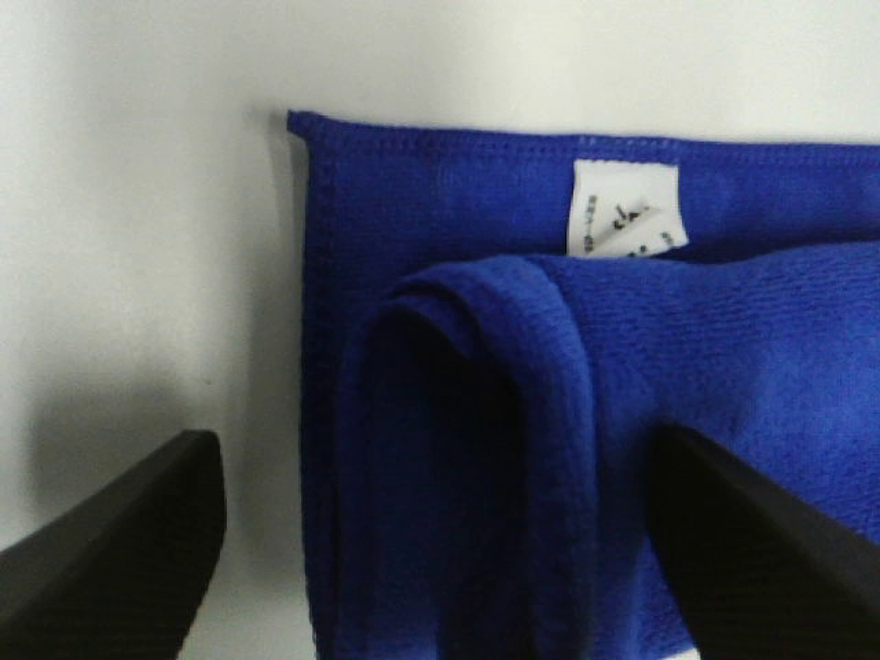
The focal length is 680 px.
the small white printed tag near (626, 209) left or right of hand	Right
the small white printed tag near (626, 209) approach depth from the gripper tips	41 mm
